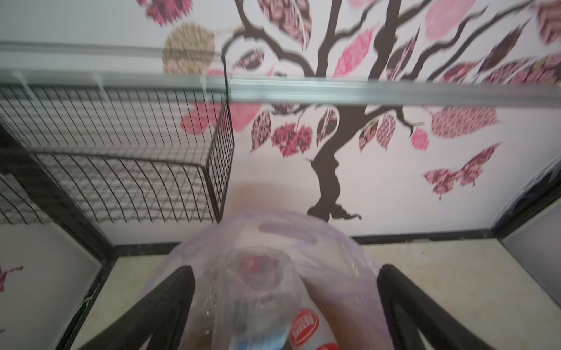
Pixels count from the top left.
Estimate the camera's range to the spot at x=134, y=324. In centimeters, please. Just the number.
6.0
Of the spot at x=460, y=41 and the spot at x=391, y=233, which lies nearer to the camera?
spot at x=460, y=41
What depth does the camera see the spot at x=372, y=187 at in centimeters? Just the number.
51.4
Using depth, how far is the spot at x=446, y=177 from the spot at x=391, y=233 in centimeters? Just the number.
21.6
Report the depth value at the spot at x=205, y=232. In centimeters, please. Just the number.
24.2
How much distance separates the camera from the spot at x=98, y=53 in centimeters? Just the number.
26.7
